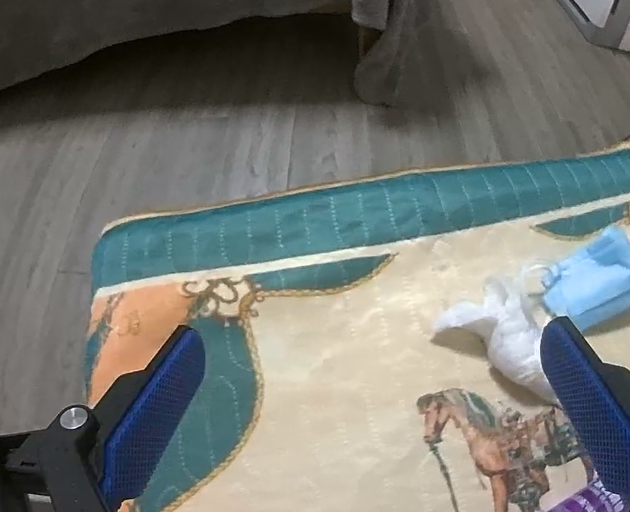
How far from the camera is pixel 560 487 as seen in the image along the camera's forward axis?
0.191 meters

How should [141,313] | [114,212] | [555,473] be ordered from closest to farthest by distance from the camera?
[555,473]
[141,313]
[114,212]

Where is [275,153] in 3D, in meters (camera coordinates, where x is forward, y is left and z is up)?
(0.633, 0.063, 0.156)

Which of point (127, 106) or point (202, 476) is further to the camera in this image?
point (127, 106)

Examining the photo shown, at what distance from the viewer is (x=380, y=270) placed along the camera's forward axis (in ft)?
0.871

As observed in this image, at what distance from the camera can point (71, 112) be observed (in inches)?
28.86

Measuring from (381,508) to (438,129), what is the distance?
58.2 centimetres

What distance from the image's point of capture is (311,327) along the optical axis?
254 mm

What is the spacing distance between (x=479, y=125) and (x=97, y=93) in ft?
2.486

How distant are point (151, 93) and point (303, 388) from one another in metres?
0.704

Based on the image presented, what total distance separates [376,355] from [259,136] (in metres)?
0.497

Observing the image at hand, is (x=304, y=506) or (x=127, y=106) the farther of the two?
(x=127, y=106)

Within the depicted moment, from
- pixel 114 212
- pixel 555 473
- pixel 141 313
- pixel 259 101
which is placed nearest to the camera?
pixel 555 473

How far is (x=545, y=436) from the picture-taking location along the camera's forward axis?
209mm

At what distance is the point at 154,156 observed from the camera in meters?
0.651

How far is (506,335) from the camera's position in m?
0.212

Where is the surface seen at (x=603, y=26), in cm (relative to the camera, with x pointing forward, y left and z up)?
(71.7, -67.7, 54.2)

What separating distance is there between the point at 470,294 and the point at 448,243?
0.038m

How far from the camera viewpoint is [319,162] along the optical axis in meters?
0.619

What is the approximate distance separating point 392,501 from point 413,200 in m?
0.194

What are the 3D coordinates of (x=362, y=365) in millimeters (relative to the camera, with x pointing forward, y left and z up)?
(243, -27, -65)

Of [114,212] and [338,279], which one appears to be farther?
[114,212]

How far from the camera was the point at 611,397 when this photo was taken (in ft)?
0.219
